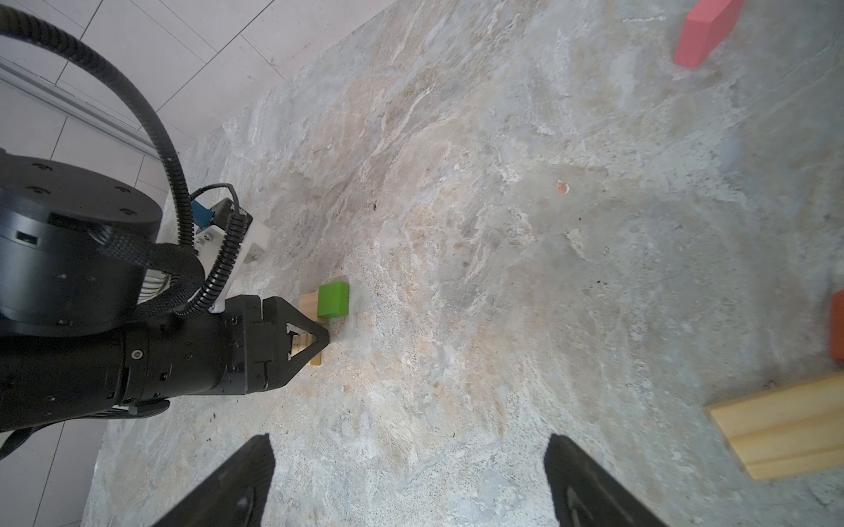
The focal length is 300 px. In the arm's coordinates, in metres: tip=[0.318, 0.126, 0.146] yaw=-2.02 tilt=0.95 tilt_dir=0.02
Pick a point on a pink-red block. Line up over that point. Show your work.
Pink-red block: at (713, 17)
Going straight down, the gripper lands at: (508, 422)
Gap right in the picture ≈ 0.147 m
Gap up in the picture ≈ 0.204 m
Picture right, in the arm's axes = (cos(yaw), sin(yaw)) = (cos(-2.02), sin(-2.02)) = (-0.434, -0.901)
Picture up, in the arm's axes = (-sin(yaw), cos(yaw)) = (0.901, -0.434)
Move = gap right * picture right + gap up * picture up = 0.147 * (-0.434, -0.901) + 0.204 * (0.901, -0.434) = (0.120, -0.221) m
Target = tip + move = (0.318, 0.126) + (0.120, -0.221) = (0.438, -0.095) m
Length of the move = sqrt(0.120^2 + (-0.221)^2) = 0.251 m
Already lined up (within 0.02 m)? 0.251 >= 0.02, so no
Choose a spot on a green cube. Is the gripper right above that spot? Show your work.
Green cube: at (332, 301)
Going straight down, the gripper lands at: (508, 422)
Gap right in the picture ≈ -0.155 m
Gap up in the picture ≈ 0.101 m
Picture right, in the arm's axes = (cos(yaw), sin(yaw)) = (cos(-2.02), sin(-2.02)) = (-0.434, -0.901)
Picture up, in the arm's axes = (-sin(yaw), cos(yaw)) = (0.901, -0.434)
Move = gap right * picture right + gap up * picture up = -0.155 * (-0.434, -0.901) + 0.101 * (0.901, -0.434) = (0.158, 0.096) m
Target = tip + move = (0.318, 0.126) + (0.158, 0.096) = (0.476, 0.222) m
Length of the move = sqrt(0.158^2 + 0.096^2) = 0.185 m
Lined up (within 0.02 m)? 0.185 >= 0.02, so no
